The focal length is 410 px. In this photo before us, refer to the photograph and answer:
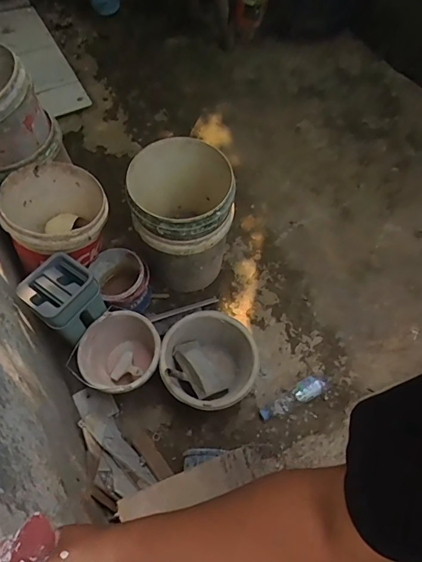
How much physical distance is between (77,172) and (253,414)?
1.009 metres

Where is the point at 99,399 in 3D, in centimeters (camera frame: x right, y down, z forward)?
(-36.9, 39.0, 135.2)

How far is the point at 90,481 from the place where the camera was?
3.378ft

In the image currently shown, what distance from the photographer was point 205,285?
5.322ft

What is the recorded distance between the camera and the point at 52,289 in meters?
1.191

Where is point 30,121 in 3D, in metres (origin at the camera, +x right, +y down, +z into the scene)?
(-0.575, -0.508, 1.307)

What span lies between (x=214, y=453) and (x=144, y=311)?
0.604 metres

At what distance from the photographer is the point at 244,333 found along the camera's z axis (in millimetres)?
1317

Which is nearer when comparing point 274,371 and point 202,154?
point 202,154

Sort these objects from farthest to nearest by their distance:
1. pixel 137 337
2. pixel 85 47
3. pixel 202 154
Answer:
pixel 85 47 > pixel 137 337 > pixel 202 154

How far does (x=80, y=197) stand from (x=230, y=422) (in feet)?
3.106

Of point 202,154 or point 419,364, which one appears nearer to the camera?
point 202,154

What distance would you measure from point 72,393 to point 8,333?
0.447 metres

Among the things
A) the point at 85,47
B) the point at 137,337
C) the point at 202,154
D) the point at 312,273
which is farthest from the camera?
the point at 85,47

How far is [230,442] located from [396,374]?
2.081ft

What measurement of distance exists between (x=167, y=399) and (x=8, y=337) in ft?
1.920

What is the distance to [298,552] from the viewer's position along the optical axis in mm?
373

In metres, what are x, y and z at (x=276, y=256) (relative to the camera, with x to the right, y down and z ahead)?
(0.275, -0.102, 1.726)

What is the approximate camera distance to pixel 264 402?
1398mm

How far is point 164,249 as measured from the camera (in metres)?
1.266

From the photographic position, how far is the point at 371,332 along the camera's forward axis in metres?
1.571

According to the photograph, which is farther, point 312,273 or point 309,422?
point 312,273

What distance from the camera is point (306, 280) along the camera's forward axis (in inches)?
67.61
